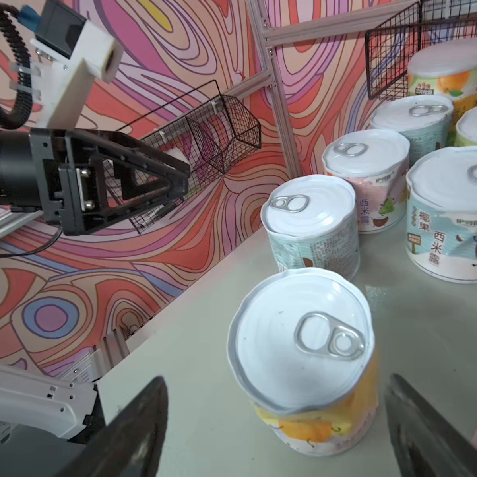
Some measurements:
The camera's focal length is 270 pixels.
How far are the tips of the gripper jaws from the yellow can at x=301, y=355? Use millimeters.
36 mm
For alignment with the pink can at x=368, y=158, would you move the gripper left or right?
Right
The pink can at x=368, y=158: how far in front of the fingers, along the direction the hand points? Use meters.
0.176 m
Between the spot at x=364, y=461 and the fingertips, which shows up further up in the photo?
The fingertips
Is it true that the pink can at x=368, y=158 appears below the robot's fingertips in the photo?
No
